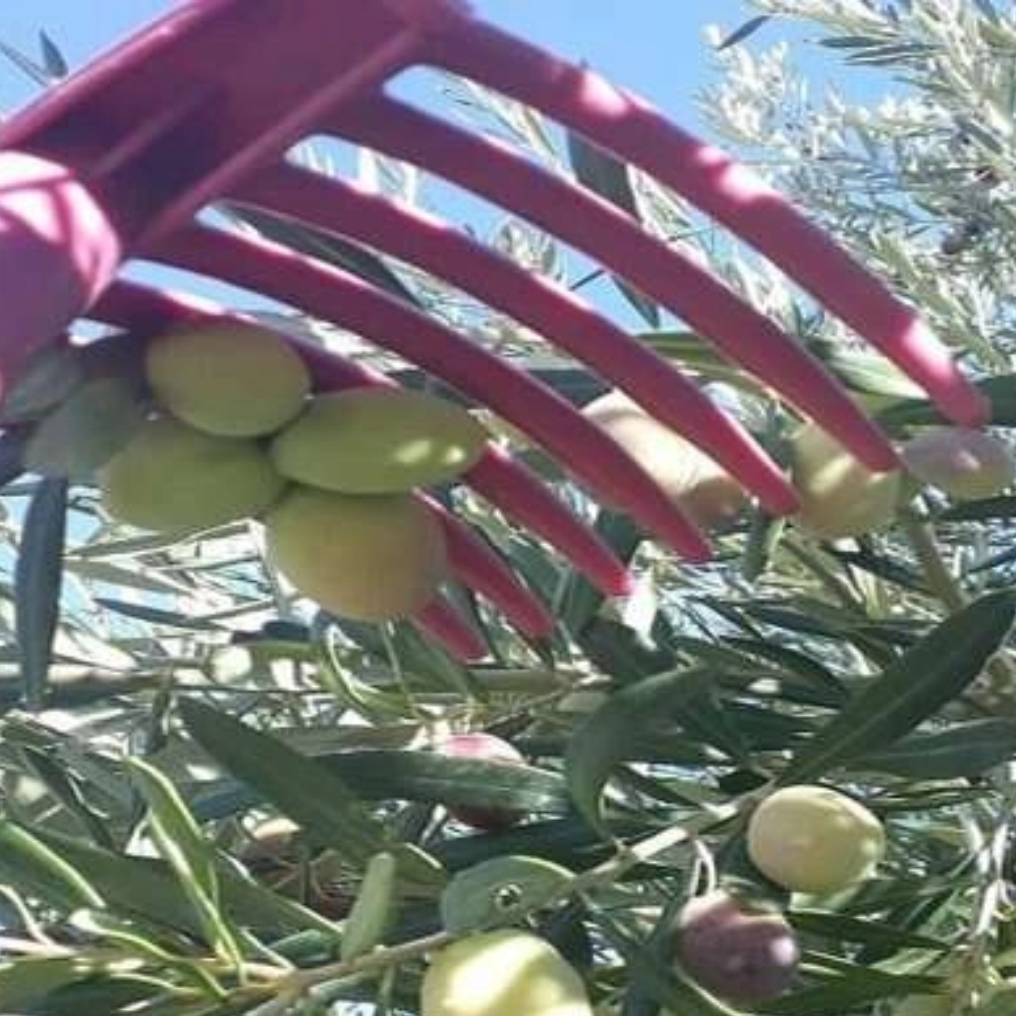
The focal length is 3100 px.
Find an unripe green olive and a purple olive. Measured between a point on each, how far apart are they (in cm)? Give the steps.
Unripe green olive: at (379, 442), depth ≈ 37.9 cm
Purple olive: at (736, 949), depth ≈ 42.5 cm
Offset across the image ≈ 7.9 cm
Depth offset = 42.5 − 37.9 = 4.6 cm
Straight-line distance = √(offset across the image² + depth offset²) = √(7.9² + 4.6²) = 9.1 cm
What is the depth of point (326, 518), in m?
0.39
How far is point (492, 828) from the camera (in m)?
0.49
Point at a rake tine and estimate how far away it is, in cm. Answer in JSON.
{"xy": [620, 255], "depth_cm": 34.0}
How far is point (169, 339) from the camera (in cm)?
37.0
